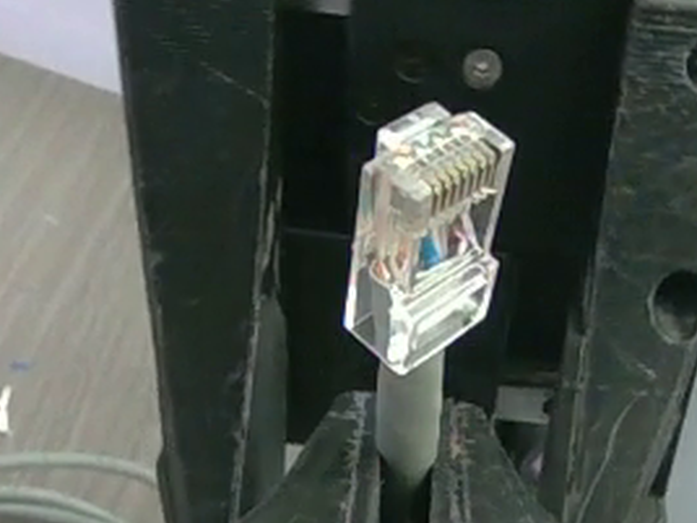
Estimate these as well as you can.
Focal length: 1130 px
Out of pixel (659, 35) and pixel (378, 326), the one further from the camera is pixel (659, 35).
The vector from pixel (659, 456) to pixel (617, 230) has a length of 31 mm.
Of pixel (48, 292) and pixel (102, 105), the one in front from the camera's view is pixel (48, 292).
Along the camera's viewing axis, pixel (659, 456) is 151 mm out.
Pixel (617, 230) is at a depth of 150 mm.
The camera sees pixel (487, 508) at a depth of 99 mm.
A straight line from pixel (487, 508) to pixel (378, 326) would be 20 mm long.
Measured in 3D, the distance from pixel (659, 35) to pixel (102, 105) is 634 mm.
